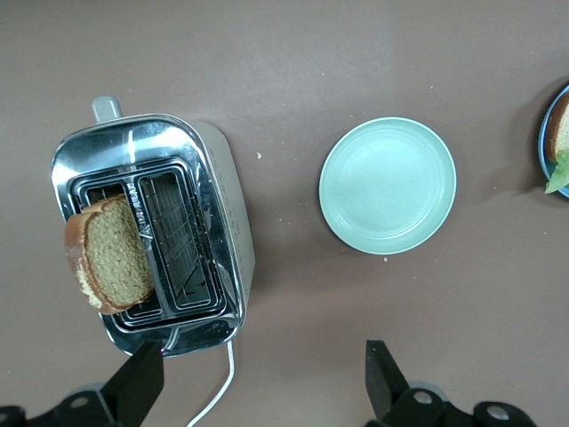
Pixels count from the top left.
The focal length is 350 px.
Query: Which of the blue plate at pixel (388, 178) and the toaster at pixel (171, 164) sits nearer to my fingertips?
Result: The toaster
Query: What's the along-axis gap between the gripper tips and the bread slice at pixel (108, 260)?
Result: 150 mm
Query: teleop check: sideways distance from claw to the bread slice at pixel (108, 260)?
Result: 154 mm to the left
Query: Figure out if the end effector must move up or down in its own image frame to point at the bread slice at pixel (108, 260).
Result: Up
